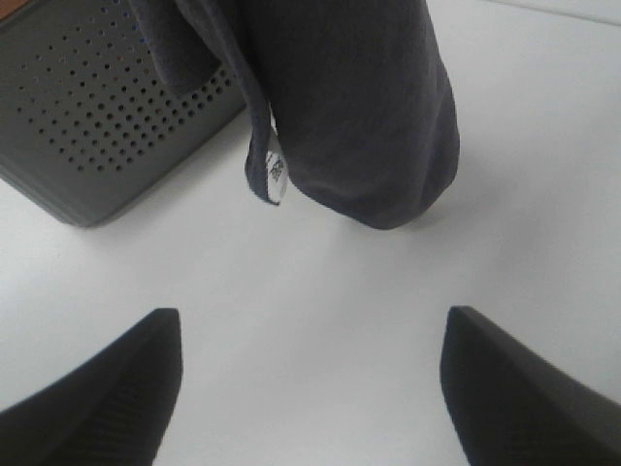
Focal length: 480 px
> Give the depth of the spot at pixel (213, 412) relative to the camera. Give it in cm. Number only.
26.1
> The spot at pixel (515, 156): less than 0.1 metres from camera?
no
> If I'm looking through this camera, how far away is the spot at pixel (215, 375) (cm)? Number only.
27.1
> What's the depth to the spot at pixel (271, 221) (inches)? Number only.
12.3
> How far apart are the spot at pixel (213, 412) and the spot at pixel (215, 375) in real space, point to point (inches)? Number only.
0.8
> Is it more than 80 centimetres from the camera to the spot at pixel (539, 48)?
no
